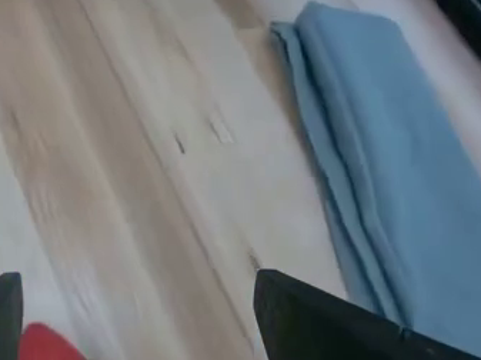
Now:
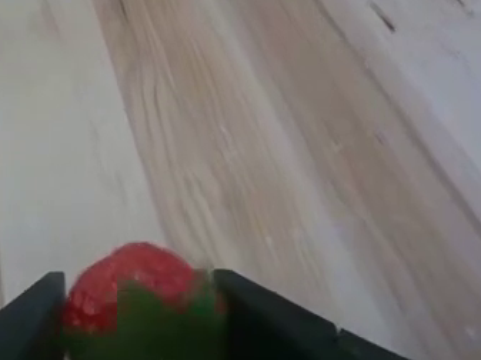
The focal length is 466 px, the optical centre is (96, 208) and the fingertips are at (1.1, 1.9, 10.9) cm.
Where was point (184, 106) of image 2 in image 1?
[69, 211]
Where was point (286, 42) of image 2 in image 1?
[126, 160]
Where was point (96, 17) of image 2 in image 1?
out of view
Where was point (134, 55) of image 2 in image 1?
[29, 164]
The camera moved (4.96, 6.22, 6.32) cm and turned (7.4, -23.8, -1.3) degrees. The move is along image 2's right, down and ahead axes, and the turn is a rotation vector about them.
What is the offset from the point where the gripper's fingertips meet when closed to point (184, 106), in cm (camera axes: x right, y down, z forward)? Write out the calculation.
In image 1: (69, 211)
Lens distortion: small
With the camera's turn undone = (69, 211) rotated by (-7.4, 23.8, 1.3) degrees = (270, 276)
Shift in y = 276 - 106 = 170 px
Pixels from centre = 276 - 208 = 68 px
Depth = (focal length × move down - pixels from centre × move ahead) / shift = (466 × 6.22 - 68 × 6.32) / 170 = (2898.52 - 429.76) / 170 = 2468.76 / 170 = 14.5 cm
Right of the camera = (x - centre x) × depth / focal length = (184 - 96) × 14.5 / 466 = 2.7 cm
Down from the camera = (y - centre y) × depth / focal length = (106 - 208) × 14.5 / 466 = -3.2 cm
Offset = (right, down, depth) - fingertips = (2.7, -3.2, 14.5) - (1.1, 1.9, 10.9) = (1.6, -5.1, 3.6) cm
Between the fingers? no
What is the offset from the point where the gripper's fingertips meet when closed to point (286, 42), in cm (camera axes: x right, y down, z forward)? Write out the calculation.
In image 1: (126, 160)
Lens distortion: small
With the camera's turn undone = (126, 160) rotated by (-7.4, 23.8, 1.3) degrees = (338, 222)
Shift in y = 222 - 42 = 180 px
Pixels from centre = 222 - 208 = 14 px
Depth = (focal length × move down - pixels from centre × move ahead) / shift = (466 × 6.22 - 14 × 6.32) / 180 = (2898.52 - 88.48) / 180 = 2810.04 / 180 = 15.6 cm
Right of the camera = (x - centre x) × depth / focal length = (286 - 96) × 15.6 / 466 = 6.4 cm
Down from the camera = (y - centre y) × depth / focal length = (42 - 208) × 15.6 / 466 = -5.6 cm
Offset = (right, down, depth) - fingertips = (6.4, -5.6, 15.6) - (1.1, 1.9, 10.9) = (5.3, -7.5, 4.7) cm
Between the fingers? no
